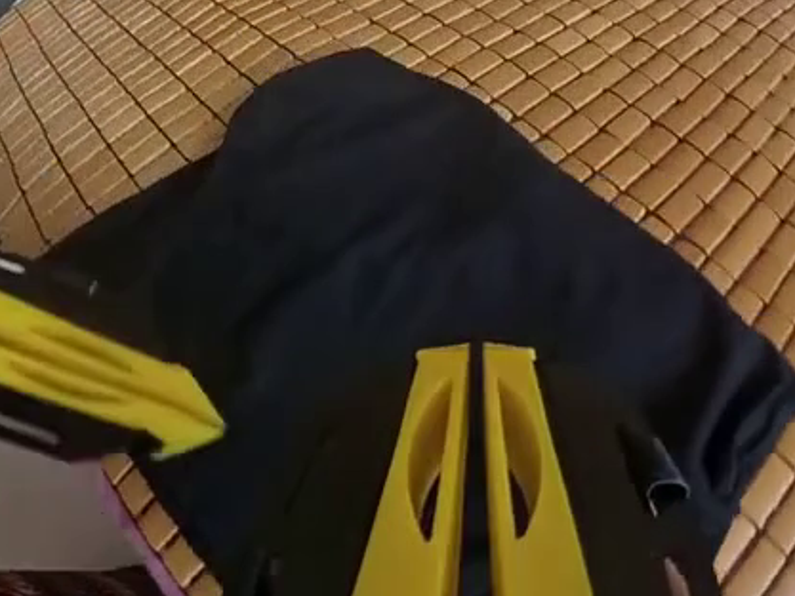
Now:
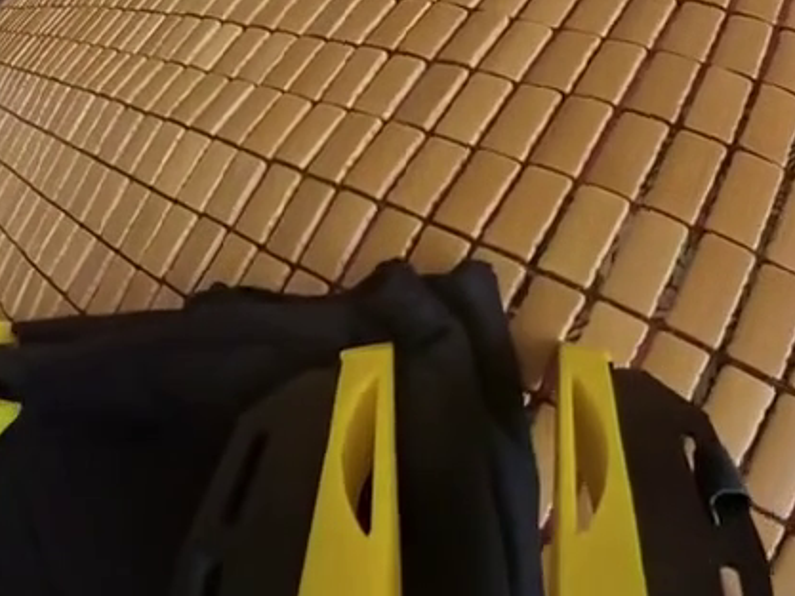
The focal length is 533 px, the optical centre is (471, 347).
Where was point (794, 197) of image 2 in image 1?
out of view
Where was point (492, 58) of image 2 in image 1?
[725, 259]
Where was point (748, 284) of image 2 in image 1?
out of view
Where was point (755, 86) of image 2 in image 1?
out of view
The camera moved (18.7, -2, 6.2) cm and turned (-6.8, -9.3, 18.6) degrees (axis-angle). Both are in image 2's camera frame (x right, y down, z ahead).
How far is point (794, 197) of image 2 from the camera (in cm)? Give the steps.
Same point in image 1: out of view, so can't triangulate
Depth by eye ≈ 19.2 cm
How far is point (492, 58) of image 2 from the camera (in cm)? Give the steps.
Same point in image 1: (725, 259)
Lens distortion: too large to triangulate
Depth by eye ≈ 24.5 cm
